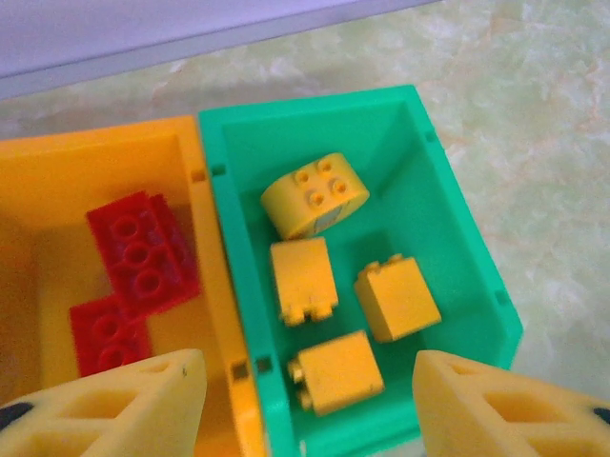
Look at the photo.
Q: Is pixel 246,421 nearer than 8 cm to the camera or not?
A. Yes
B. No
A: B
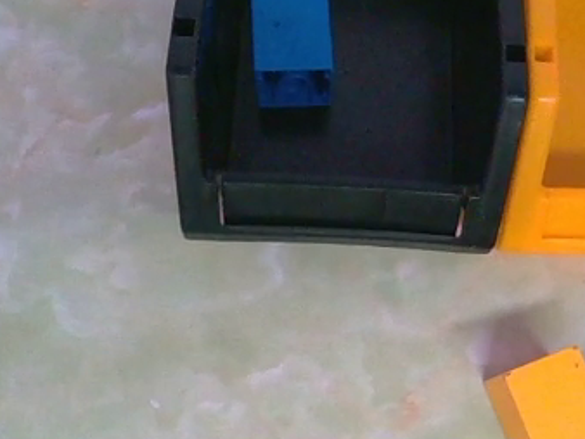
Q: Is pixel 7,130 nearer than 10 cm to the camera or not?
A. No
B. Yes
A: A
